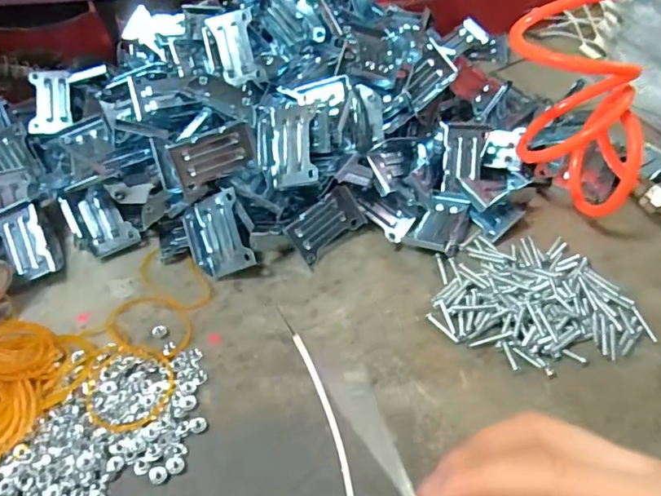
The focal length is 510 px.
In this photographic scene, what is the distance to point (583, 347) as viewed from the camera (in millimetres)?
341

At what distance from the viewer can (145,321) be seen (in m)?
0.34

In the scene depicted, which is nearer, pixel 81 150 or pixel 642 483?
pixel 642 483

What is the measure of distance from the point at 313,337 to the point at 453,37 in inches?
16.24

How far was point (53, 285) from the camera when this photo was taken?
362mm

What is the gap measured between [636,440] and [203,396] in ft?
0.85

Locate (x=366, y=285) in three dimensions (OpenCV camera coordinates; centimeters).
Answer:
(2.6, 2.7, 37.3)

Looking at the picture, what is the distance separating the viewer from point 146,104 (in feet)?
1.23

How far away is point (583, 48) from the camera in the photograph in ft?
1.93

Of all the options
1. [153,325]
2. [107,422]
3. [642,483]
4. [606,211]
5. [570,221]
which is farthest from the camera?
[570,221]

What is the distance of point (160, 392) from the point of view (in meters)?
0.31

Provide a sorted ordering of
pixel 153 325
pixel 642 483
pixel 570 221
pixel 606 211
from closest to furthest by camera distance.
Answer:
pixel 642 483 → pixel 153 325 → pixel 606 211 → pixel 570 221

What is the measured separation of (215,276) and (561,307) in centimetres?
24.1

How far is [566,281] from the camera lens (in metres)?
0.37

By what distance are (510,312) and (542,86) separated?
0.987 feet

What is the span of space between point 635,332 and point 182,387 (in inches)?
11.76

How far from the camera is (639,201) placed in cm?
41.3

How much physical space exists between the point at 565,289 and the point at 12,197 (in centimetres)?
40.8

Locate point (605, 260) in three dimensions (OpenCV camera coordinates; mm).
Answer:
(210, 10, 399)

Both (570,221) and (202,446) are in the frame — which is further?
(570,221)

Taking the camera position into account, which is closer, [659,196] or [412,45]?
[659,196]

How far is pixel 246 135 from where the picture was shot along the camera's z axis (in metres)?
0.36

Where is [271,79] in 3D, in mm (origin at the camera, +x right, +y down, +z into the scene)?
(-47, -134, 402)
